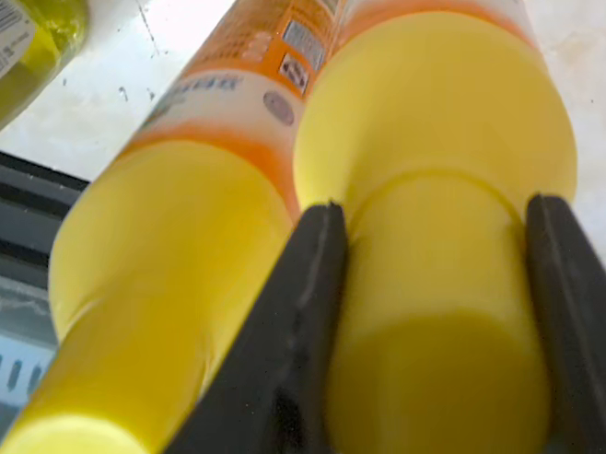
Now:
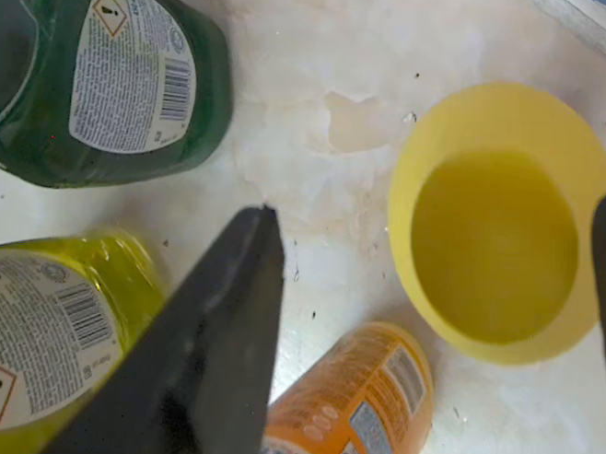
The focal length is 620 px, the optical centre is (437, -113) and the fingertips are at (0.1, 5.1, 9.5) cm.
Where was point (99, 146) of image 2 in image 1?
out of view
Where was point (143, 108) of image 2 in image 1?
out of view
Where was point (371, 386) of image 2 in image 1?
[295, 6]
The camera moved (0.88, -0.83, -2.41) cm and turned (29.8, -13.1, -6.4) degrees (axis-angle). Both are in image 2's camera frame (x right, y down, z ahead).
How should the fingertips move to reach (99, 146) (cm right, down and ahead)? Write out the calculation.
Match in image 1: out of view, so can't triangulate
Depth by eye ≈ 25.7 cm
Right of the camera ≈ -14.1 cm
Down from the camera ≈ 10.1 cm
Offset = (right, down, depth) − fingertips = (-14.1, 10.1, 25.7) − (0.1, 5.1, 9.5) = (-14.2, 5.0, 16.2) cm
Is that point where the fingertips would close? no
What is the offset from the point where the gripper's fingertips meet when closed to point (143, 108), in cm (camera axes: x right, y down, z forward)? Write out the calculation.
Match in image 1: out of view, so can't triangulate
Depth by eye ≈ 28.3 cm
Right of the camera ≈ -13.5 cm
Down from the camera ≈ 9.4 cm
Offset = (right, down, depth) − fingertips = (-13.5, 9.4, 28.3) − (0.1, 5.1, 9.5) = (-13.6, 4.3, 18.8) cm
Is that point where the fingertips would close? no
